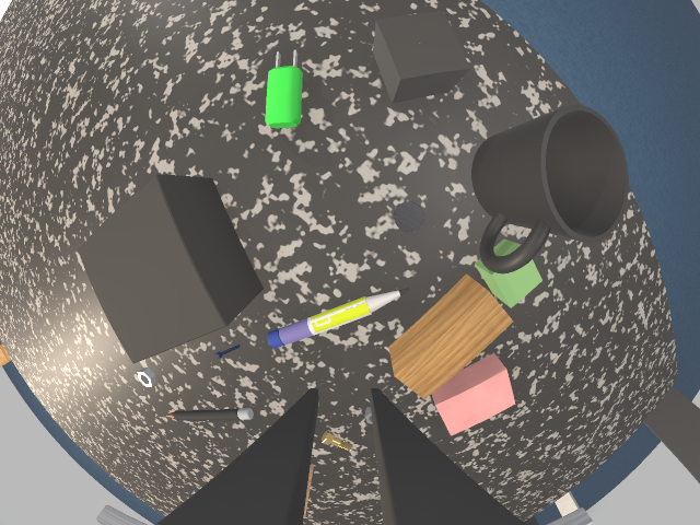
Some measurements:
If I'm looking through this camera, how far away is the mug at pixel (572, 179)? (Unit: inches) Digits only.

5.9

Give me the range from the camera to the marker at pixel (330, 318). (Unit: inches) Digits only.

7.9

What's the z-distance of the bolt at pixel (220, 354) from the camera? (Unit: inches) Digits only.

8.8

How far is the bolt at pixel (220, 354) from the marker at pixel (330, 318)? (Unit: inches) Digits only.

4.4

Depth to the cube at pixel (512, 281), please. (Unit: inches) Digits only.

6.7

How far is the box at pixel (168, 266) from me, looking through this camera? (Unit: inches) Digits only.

5.4

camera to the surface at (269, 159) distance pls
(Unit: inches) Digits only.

7.4

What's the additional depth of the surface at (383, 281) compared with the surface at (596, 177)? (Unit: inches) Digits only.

3.3

